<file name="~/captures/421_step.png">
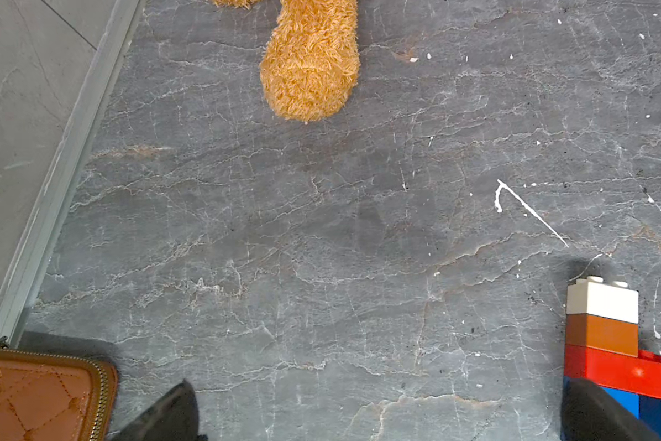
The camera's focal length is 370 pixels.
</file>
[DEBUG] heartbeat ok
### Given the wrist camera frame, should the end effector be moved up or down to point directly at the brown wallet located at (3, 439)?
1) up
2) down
2) down

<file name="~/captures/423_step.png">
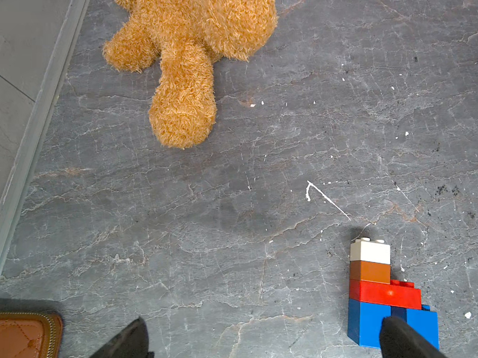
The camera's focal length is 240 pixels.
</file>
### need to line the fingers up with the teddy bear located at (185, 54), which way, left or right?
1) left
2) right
1) left

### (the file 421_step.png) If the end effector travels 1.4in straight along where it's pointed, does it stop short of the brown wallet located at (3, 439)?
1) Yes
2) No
1) Yes

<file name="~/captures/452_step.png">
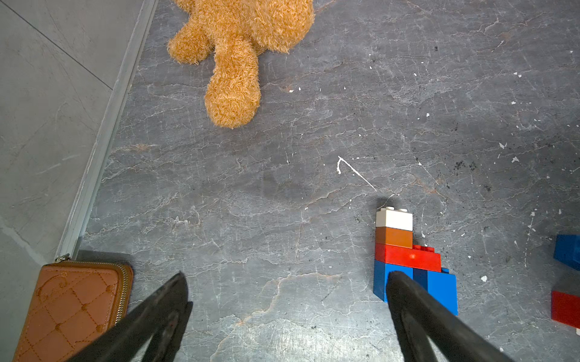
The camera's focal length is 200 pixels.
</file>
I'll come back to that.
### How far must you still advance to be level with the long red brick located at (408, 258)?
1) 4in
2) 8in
1) 4in

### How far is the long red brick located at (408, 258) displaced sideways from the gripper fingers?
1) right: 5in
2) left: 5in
1) right: 5in

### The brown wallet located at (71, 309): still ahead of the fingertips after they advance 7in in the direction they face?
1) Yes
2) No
2) No

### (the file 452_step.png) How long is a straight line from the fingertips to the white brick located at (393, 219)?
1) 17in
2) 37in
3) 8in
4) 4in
3) 8in

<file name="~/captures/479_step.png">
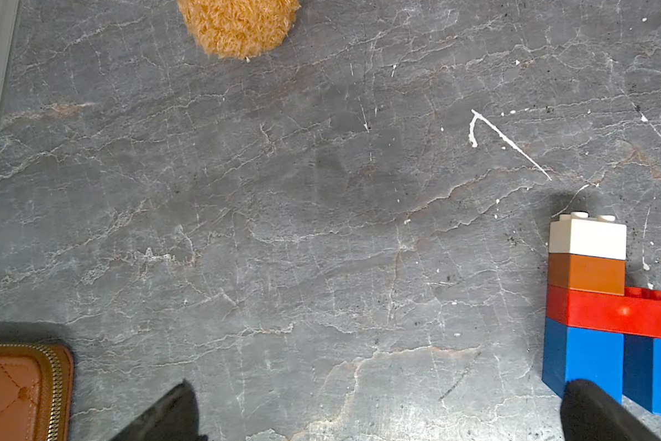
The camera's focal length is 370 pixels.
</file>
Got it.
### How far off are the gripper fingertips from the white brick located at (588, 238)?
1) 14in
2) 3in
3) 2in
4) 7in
4) 7in

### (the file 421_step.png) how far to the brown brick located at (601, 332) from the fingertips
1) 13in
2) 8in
2) 8in

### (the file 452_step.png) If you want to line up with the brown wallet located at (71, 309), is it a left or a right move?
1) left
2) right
1) left

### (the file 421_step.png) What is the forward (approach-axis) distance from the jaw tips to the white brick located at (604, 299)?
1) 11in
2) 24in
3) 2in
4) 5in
4) 5in

